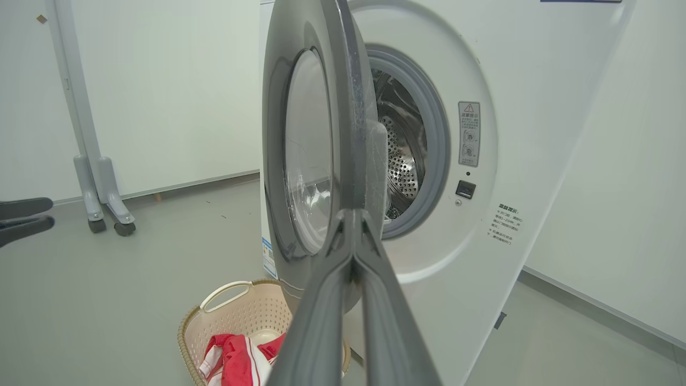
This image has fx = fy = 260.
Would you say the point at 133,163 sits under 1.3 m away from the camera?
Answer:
Yes
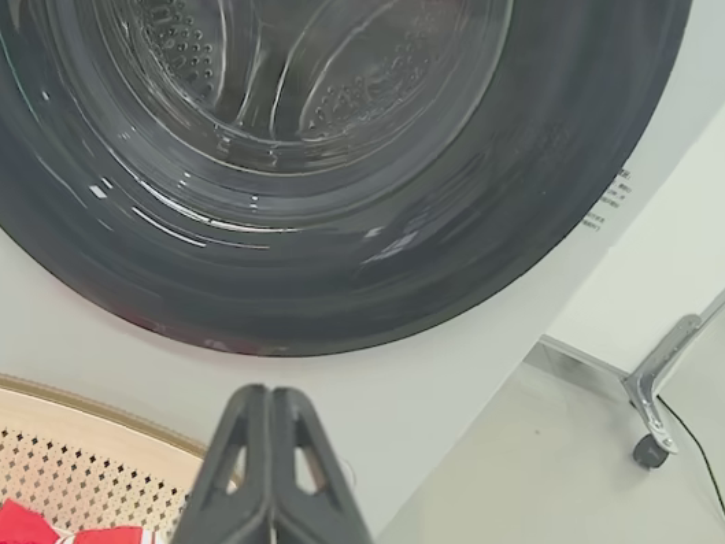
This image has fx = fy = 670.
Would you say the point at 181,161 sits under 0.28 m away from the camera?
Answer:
No
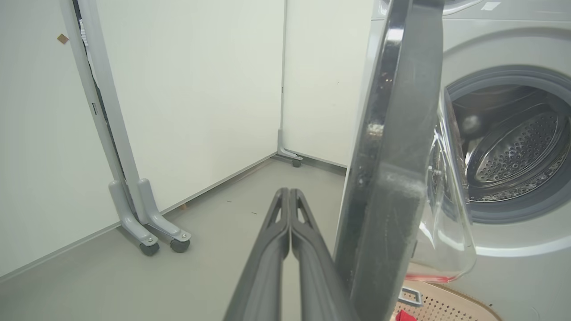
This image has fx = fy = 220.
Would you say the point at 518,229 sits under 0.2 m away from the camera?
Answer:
No
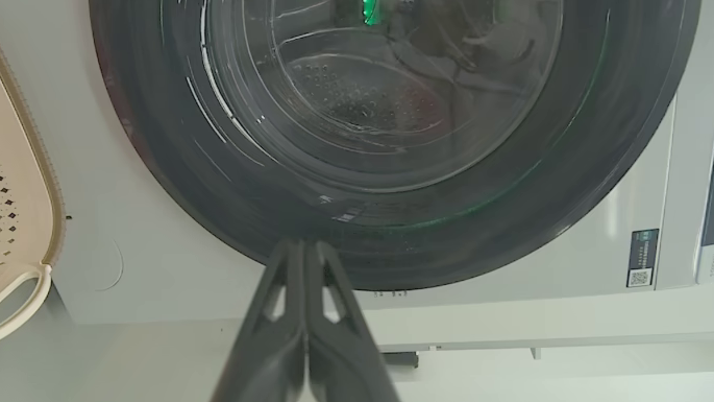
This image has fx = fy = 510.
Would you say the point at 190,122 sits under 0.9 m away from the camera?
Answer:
Yes
